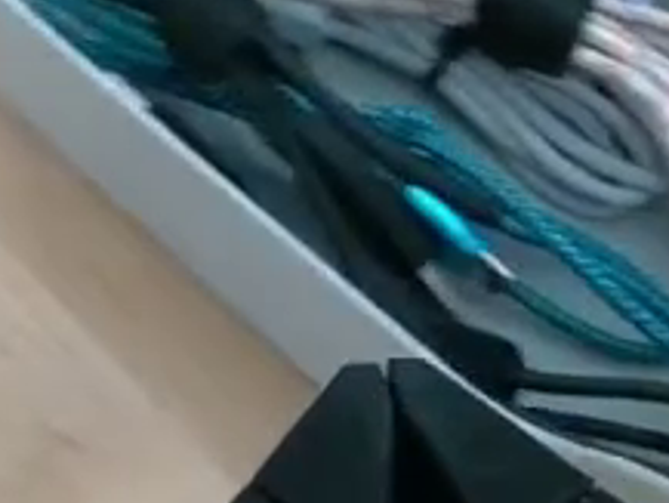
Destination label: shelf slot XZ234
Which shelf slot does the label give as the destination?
XZ234
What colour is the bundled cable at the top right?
Grey
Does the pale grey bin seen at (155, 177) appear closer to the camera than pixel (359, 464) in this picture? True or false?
false
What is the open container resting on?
A light wooden surface
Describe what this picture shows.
A pale tray holding grey, teal and black cables sits on a light wooden surface, with dark gripper fingers at the bottom edge.
